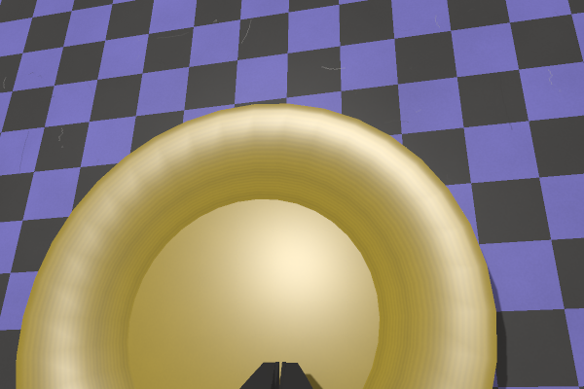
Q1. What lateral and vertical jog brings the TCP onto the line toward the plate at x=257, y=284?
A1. 1.0 centimeters to the left, then 2.0 centimeters up.

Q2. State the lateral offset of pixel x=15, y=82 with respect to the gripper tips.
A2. 14.3 centimeters to the left.

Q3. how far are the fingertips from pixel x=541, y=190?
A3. 11.3 centimeters.

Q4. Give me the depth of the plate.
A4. 17.8 centimeters.

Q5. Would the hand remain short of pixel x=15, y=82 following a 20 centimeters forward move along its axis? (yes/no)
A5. No.

